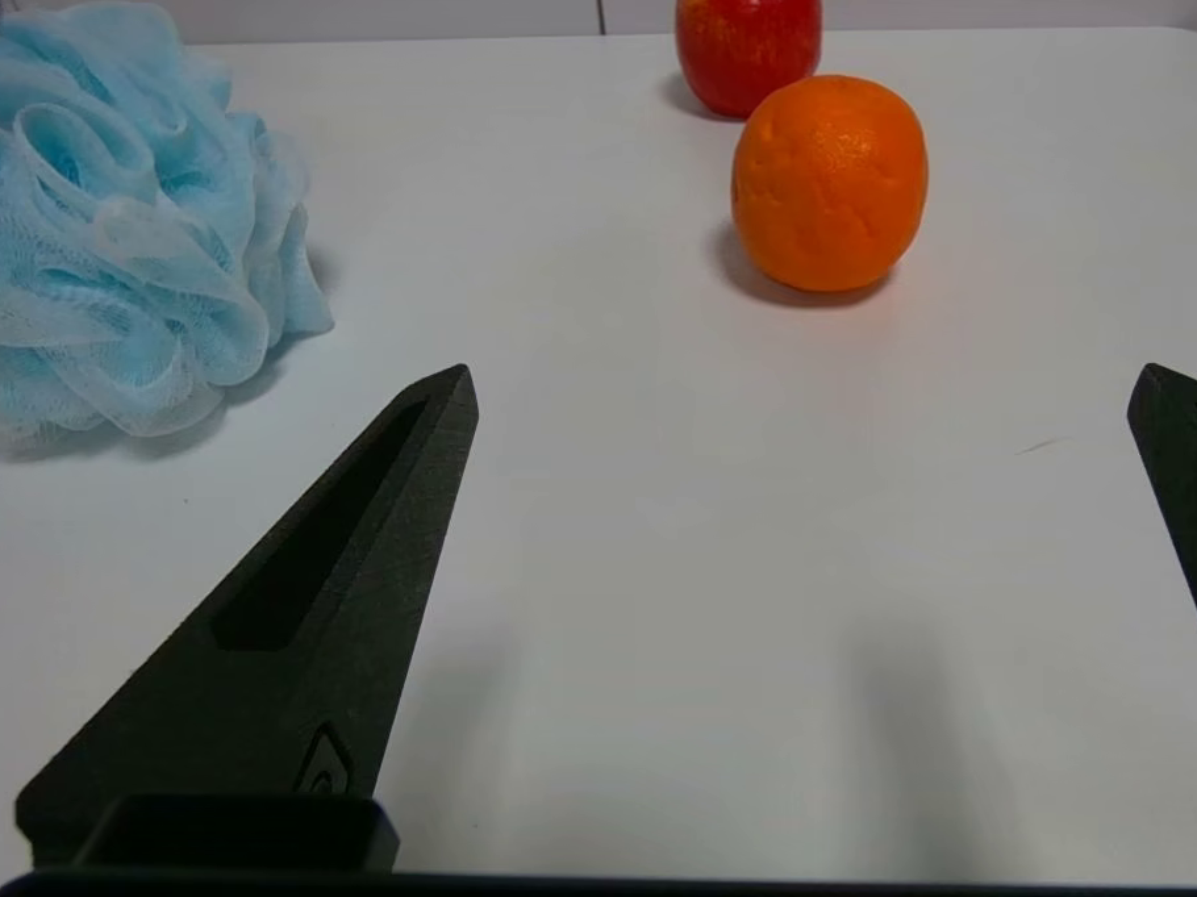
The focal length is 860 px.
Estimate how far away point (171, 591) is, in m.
0.24
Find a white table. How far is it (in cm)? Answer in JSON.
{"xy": [693, 581], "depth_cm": 23.4}
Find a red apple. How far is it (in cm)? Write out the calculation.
Location: (746, 32)
Endpoints: (676, 50), (821, 26)
Size in pixels = √((821 - 676)² + (50 - 26)²) = 147 px
True size ≈ 7.7 cm
Depth = focal length × true size / size in pixels = 860 × 7.7 / 147 = 45.0 cm
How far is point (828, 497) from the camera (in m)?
0.26
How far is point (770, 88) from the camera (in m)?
0.45
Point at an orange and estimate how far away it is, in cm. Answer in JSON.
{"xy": [829, 184], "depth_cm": 29.0}
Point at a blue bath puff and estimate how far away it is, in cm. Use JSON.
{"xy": [95, 232], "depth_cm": 23.6}
